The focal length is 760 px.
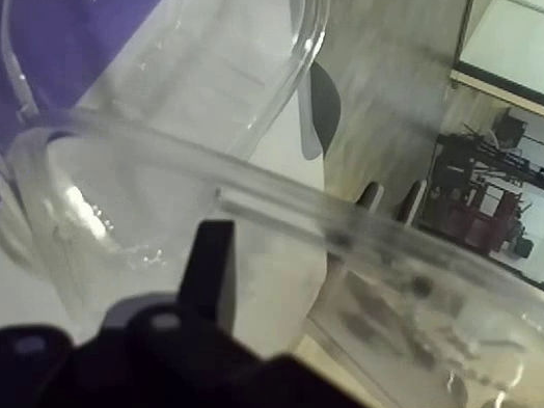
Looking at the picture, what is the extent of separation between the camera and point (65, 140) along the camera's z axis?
1.007ft

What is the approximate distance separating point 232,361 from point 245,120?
38.7 centimetres

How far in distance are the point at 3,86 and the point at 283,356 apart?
0.191 m

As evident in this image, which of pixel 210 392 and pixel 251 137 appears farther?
pixel 251 137

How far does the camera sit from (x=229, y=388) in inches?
3.69

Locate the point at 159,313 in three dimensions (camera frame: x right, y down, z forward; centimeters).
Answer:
(-1.7, 1.6, 11.7)

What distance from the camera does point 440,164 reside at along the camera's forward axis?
21.333 feet

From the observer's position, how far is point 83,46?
0.984 feet

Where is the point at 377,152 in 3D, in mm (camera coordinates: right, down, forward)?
(640, -316, 4579)

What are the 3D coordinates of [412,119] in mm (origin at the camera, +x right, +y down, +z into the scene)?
(962, -576, 5140)

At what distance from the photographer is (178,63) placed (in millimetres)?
372

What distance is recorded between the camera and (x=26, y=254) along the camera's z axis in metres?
0.338

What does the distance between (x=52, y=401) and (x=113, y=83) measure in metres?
0.245

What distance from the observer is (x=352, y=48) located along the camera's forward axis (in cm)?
319.0

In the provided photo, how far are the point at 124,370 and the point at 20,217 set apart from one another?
22.2 cm

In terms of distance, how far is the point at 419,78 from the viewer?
4749mm

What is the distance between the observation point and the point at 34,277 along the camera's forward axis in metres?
0.353

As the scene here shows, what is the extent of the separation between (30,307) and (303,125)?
0.299 meters

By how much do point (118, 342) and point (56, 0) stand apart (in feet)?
0.616
